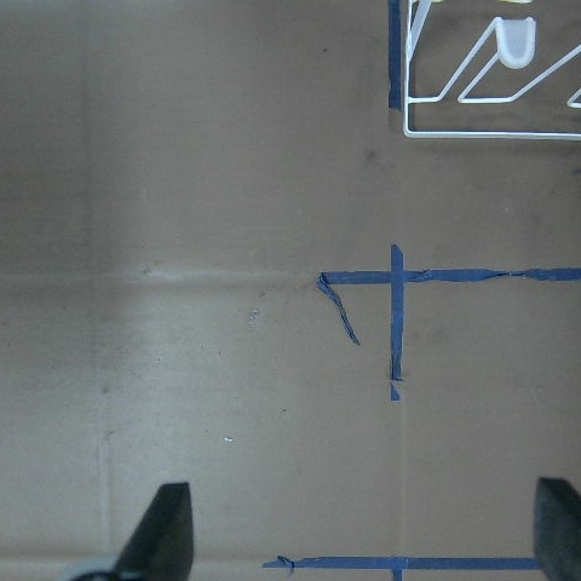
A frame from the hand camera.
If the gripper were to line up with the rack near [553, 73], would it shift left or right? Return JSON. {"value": "right"}
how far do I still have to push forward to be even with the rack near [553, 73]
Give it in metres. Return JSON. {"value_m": 0.307}
